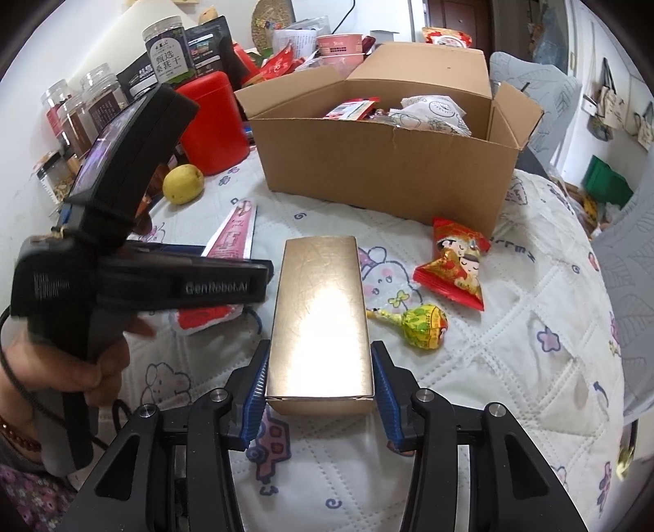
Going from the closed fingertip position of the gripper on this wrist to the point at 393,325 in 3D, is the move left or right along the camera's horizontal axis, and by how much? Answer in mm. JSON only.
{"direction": "right", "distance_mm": 43}

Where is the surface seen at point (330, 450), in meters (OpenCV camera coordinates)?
(0.004, 0.091, 0.112)

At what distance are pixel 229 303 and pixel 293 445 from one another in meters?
0.08

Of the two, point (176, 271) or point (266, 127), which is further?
point (266, 127)

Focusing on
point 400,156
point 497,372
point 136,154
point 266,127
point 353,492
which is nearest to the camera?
point 136,154

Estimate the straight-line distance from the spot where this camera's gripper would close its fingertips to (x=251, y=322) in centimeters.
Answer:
6.1

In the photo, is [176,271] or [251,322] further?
[251,322]

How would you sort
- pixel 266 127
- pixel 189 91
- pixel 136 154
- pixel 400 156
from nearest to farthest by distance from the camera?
pixel 136 154, pixel 400 156, pixel 266 127, pixel 189 91

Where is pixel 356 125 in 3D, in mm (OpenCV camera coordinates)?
(24, -108, 152)

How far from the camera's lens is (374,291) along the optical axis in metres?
0.17

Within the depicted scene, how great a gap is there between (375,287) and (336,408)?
9.2cm

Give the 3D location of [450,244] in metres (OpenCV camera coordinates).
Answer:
(0.085, -0.023, 0.150)

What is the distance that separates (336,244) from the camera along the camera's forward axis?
0.472 feet

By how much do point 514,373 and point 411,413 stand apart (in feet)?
0.33

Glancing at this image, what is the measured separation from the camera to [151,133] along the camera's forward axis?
0.228ft

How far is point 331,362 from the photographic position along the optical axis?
0.327 feet

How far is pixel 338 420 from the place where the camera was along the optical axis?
0.12 meters

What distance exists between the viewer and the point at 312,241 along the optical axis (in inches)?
5.78

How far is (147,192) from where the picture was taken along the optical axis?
293 mm

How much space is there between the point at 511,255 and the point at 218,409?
0.22 metres

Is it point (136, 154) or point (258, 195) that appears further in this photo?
point (258, 195)

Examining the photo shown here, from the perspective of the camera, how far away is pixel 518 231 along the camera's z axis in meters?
0.18

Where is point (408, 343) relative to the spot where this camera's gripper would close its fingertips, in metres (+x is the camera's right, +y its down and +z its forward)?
(0.051, 0.002, 0.013)

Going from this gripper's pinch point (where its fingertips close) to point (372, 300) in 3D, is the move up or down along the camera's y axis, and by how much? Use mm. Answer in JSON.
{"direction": "up", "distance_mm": 23}

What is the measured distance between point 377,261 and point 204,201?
9.16 inches

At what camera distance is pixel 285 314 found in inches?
4.61

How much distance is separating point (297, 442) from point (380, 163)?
0.632 ft
